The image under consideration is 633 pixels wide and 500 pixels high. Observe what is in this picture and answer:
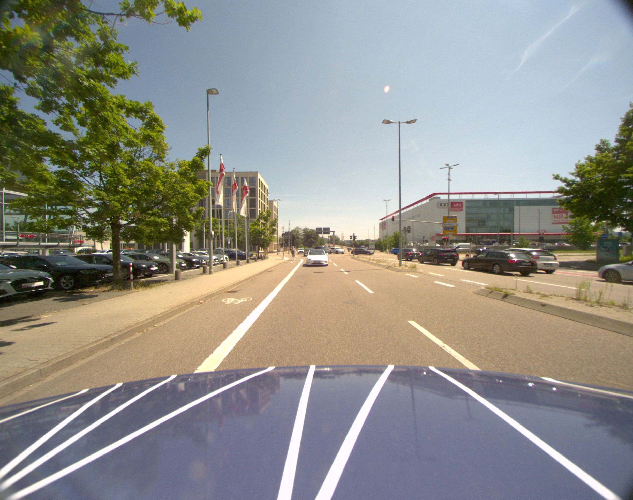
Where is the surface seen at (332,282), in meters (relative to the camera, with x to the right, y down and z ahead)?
(0.71, 1.53, 10.84)

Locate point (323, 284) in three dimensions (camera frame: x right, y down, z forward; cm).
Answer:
(32, 157, 1066)

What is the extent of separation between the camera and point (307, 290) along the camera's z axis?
9291mm

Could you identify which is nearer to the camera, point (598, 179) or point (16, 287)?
point (16, 287)

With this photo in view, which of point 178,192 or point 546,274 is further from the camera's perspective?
point 546,274

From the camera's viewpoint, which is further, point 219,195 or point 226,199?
point 226,199

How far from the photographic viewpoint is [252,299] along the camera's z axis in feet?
25.9

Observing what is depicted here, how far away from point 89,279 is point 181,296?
463 cm

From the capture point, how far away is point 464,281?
1101cm

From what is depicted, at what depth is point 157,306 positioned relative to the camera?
6367mm

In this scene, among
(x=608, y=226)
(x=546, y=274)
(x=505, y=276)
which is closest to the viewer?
(x=505, y=276)

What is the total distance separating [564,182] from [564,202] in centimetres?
219

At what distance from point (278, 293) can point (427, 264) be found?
17.8m

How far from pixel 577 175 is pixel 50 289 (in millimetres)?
41014

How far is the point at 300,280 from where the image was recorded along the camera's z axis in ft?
39.9

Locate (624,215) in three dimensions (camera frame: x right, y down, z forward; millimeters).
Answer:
(30695, -3401, 23593)

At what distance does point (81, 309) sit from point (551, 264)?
905 inches

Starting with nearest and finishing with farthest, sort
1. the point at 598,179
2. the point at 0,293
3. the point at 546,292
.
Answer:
the point at 0,293 → the point at 546,292 → the point at 598,179

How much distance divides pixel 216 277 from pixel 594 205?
3451cm

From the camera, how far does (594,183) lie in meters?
22.6

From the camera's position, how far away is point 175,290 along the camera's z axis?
8699mm

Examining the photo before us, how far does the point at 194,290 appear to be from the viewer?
28.7ft

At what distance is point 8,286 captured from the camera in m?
6.43
